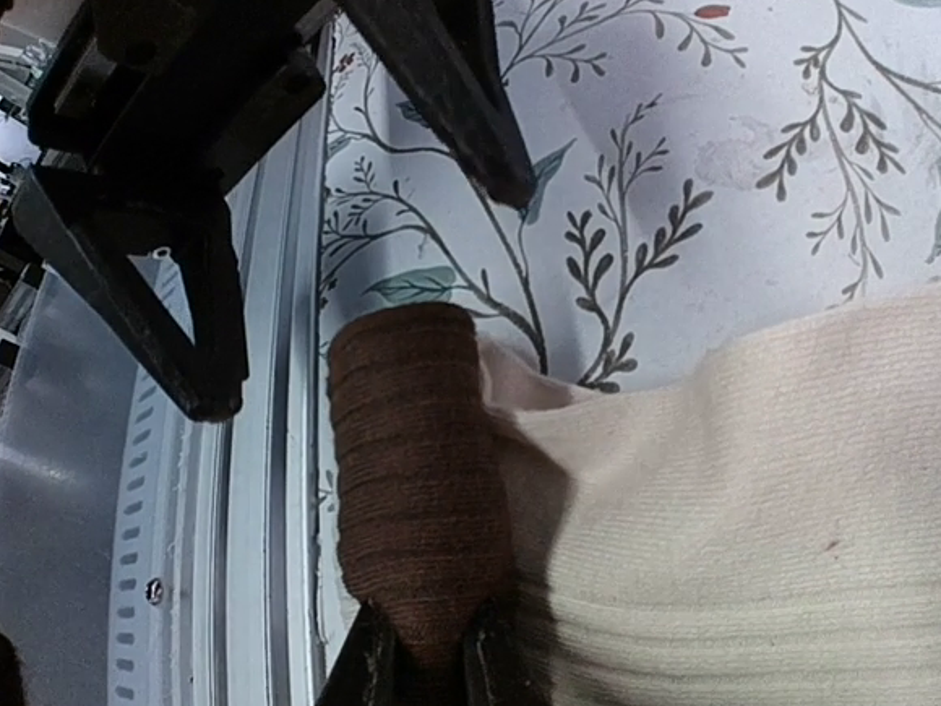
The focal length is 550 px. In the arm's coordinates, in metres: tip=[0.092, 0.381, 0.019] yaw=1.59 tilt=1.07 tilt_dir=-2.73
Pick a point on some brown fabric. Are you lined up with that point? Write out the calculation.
Brown fabric: pixel (424, 510)
Where the gripper would land if lowered straight down: (431, 620)
Offset right in the image ~ 0.010 m
Offset up in the image ~ 0.018 m
Image right, in the arm's axes = (cos(yaw), sin(yaw)) = (cos(1.59), sin(1.59)) = (-0.019, 1.000)
Image up, in the arm's axes = (-sin(yaw), cos(yaw)) = (-1.000, -0.019)
Move = offset right * image right + offset up * image up = 0.010 * (-0.019, 1.000) + 0.018 * (-1.000, -0.019) = (-0.018, 0.010) m
Target = tip + move = (0.092, 0.381) + (-0.018, 0.010) = (0.074, 0.391) m
Distance to move = sqrt((-0.018)**2 + 0.010**2) = 0.021 m
Lined up (within 0.02 m)? 0.021 >= 0.02, so no
